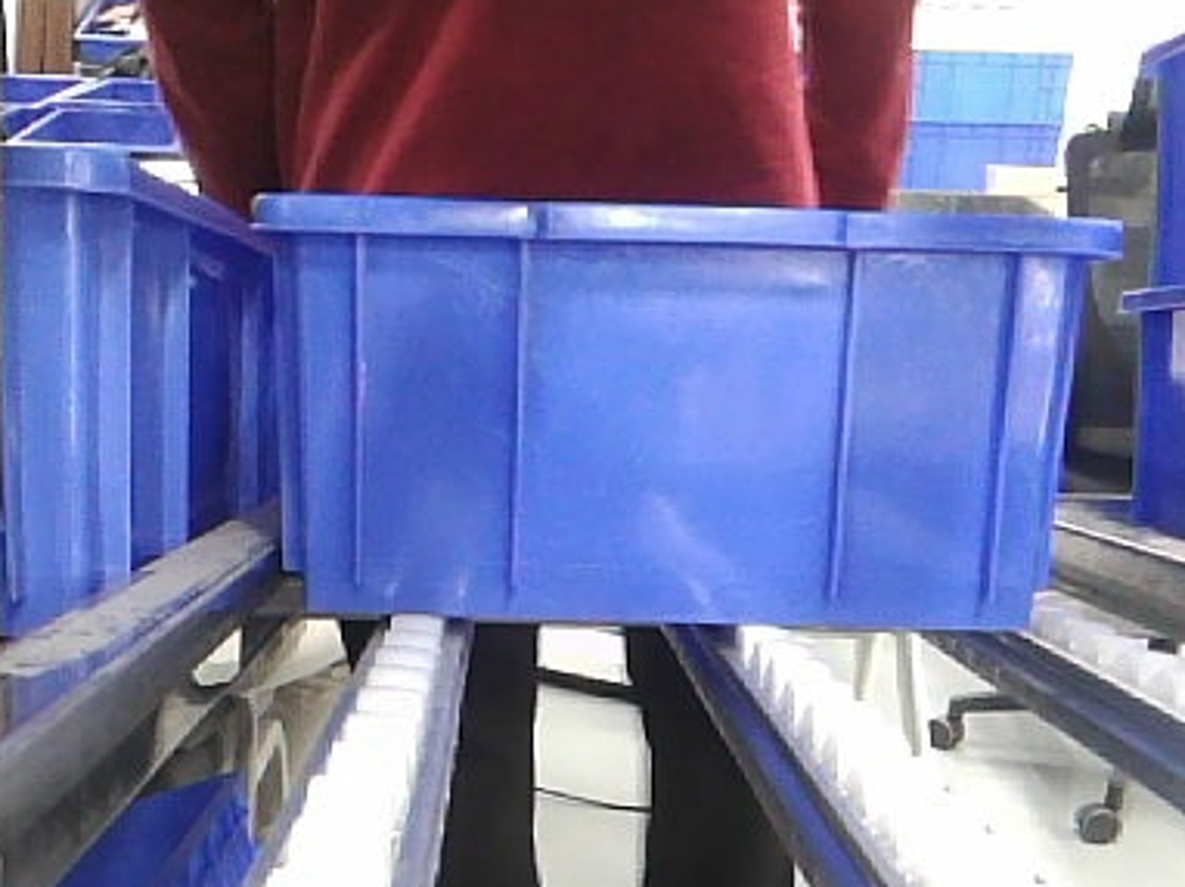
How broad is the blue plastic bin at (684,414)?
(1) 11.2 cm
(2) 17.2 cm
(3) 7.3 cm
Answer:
2
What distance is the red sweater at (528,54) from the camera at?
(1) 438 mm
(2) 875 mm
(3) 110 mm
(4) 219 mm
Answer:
2
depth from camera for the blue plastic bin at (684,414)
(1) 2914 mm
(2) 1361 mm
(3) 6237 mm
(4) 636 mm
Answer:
4
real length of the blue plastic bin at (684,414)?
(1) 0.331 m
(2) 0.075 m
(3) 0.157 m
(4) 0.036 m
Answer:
1
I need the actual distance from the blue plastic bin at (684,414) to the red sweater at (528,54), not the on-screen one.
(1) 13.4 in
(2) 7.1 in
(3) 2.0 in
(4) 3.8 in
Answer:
1
